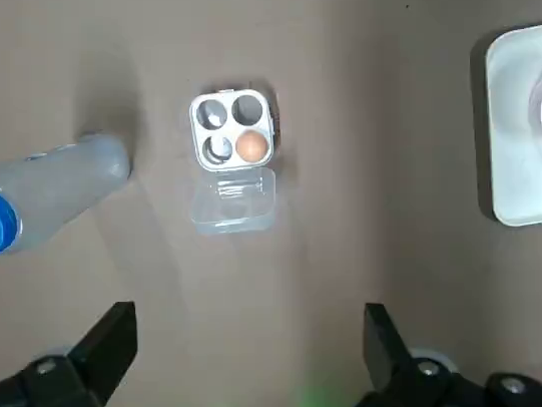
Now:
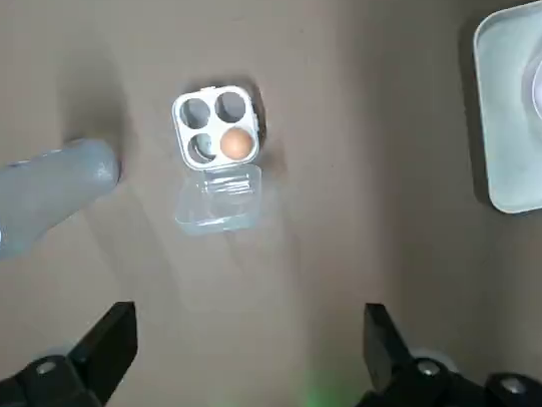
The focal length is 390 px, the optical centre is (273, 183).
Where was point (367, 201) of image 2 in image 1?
[374, 209]
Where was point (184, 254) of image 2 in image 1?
[191, 254]
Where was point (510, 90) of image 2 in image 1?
[518, 107]
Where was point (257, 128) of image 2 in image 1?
[273, 132]
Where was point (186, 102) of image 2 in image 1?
[203, 103]
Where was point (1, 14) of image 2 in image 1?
[21, 6]
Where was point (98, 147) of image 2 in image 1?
[112, 144]
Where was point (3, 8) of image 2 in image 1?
[23, 0]
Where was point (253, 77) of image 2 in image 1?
[270, 82]
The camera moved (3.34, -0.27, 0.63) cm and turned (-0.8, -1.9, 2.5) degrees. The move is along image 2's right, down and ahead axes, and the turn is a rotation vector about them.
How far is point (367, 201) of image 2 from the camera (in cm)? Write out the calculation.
Match in image 1: (374, 209)
Lens distortion: small
Corrected for the turn = (374, 209) rotated by (0.8, 1.9, -2.5) degrees = (389, 199)
Shift in x = 389 − 367 = 22 px
Pixels from centre = 389 − 273 = 116 px
Depth = (focal length × move right − pixels from centre × move ahead) / shift = (390 × 3.34 − 116 × 0.63) / 22 = (1302.6 − 73.08) / 22 = 1229.52 / 22 = 55.9 cm
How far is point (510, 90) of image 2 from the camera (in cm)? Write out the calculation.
Match in image 1: (518, 107)
Lens distortion: small
Corrected for the turn = (518, 107) rotated by (0.8, 1.9, -2.5) degrees = (533, 88)
Shift in x = 533 − 510 = 23 px
Pixels from centre = 533 − 273 = 260 px
Depth = (focal length × move right − pixels from centre × move ahead) / shift = (390 × 3.34 − 260 × 0.63) / 23 = (1302.6 − 163.8) / 23 = 1138.8 / 23 = 49.5 cm
